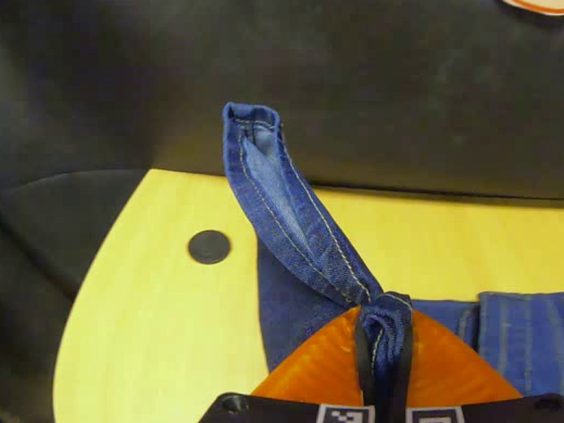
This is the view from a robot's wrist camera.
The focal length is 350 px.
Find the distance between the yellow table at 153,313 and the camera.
353 mm.

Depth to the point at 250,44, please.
311 mm.

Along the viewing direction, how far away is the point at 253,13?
284 mm.

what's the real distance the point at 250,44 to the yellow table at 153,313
331 mm.

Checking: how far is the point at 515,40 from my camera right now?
247 mm.

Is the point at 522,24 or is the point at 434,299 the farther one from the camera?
The point at 434,299.

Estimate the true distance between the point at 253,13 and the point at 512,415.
362 mm.

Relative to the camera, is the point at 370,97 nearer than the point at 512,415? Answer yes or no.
No.

